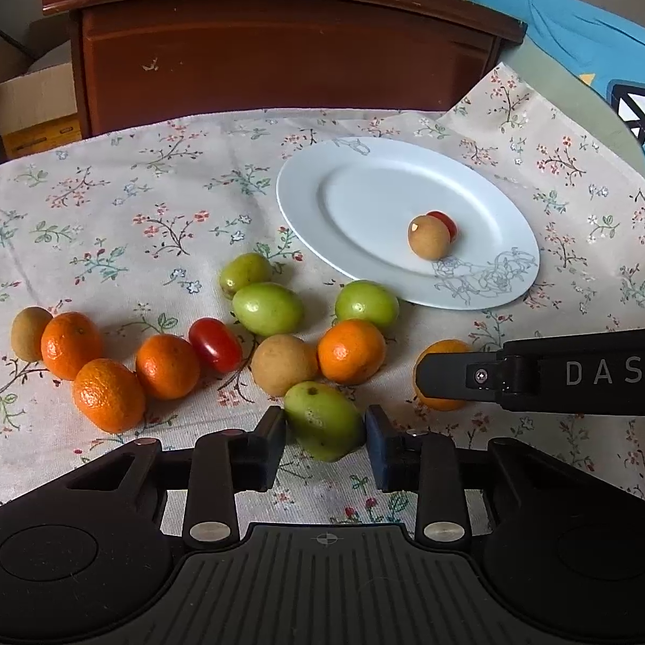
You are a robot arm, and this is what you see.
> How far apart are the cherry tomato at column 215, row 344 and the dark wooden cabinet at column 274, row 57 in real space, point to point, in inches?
11.4 inches
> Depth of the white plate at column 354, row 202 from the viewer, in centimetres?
28.7 centimetres
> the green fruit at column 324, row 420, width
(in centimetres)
2.5 centimetres
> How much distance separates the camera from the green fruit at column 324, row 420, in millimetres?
141 millimetres
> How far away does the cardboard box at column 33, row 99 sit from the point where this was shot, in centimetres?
32.2 centimetres
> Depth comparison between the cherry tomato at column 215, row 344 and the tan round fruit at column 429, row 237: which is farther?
the tan round fruit
